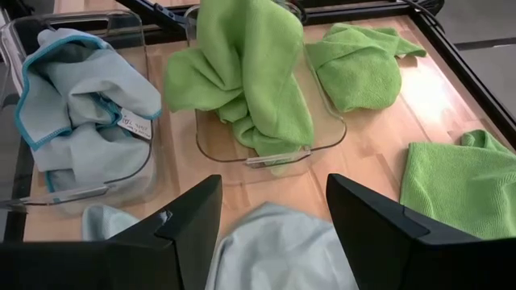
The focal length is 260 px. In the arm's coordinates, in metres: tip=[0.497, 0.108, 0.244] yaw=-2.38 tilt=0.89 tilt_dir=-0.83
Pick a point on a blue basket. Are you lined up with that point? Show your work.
Blue basket: at (84, 192)
Spot straight below the gripper: (261, 257)
Gap right in the image ≈ -0.175 m
Gap up in the image ≈ 0.048 m
Image right, in the arm's axes = (cos(yaw), sin(yaw)) = (cos(-2.38), sin(-2.38)) = (-0.724, -0.690)
Image up, in the arm's axes = (-sin(yaw), cos(yaw)) = (0.690, -0.724)
Move = gap right · image right + gap up · image up = -0.175 · (-0.724, -0.690) + 0.048 · (0.690, -0.724) = (0.160, 0.086) m
Goal = tip + move = (0.497, 0.108) + (0.160, 0.086) = (0.657, 0.194) m
Distance to move = √(0.160² + 0.086²) = 0.182 m
Lined up (within 0.02 m)? 0.182 ≥ 0.02, so no
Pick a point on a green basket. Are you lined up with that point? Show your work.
Green basket: at (267, 145)
Spot straight below the gripper: (261, 257)
Gap right in the image ≈ 0.009 m
Gap up in the image ≈ 0.144 m
Image right, in the arm's axes = (cos(yaw), sin(yaw)) = (cos(-2.38), sin(-2.38)) = (-0.724, -0.690)
Image up, in the arm's axes = (-sin(yaw), cos(yaw)) = (0.690, -0.724)
Move = gap right · image right + gap up · image up = 0.009 · (-0.724, -0.690) + 0.144 · (0.690, -0.724) = (0.093, -0.110) m
Goal = tip + move = (0.497, 0.108) + (0.093, -0.110) = (0.590, -0.002) m
Distance to move = √(0.093² + (-0.110)²) = 0.144 m
Lined up (within 0.02 m)? 0.144 ≥ 0.02, so no
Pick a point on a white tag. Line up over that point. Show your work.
White tag: at (135, 126)
Spot straight below the gripper: (261, 257)
Gap right in the image ≈ -0.166 m
Gap up in the image ≈ 0.156 m
Image right, in the arm's axes = (cos(yaw), sin(yaw)) = (cos(-2.38), sin(-2.38)) = (-0.724, -0.690)
Image up, in the arm's axes = (-sin(yaw), cos(yaw)) = (0.690, -0.724)
Move = gap right · image right + gap up · image up = -0.166 · (-0.724, -0.690) + 0.156 · (0.690, -0.724) = (0.228, 0.002) m
Goal = tip + move = (0.497, 0.108) + (0.228, 0.002) = (0.725, 0.110) m
Distance to move = √(0.228² + 0.002²) = 0.228 m
Lined up already (within 0.02 m)? 0.228 ≥ 0.02, so no
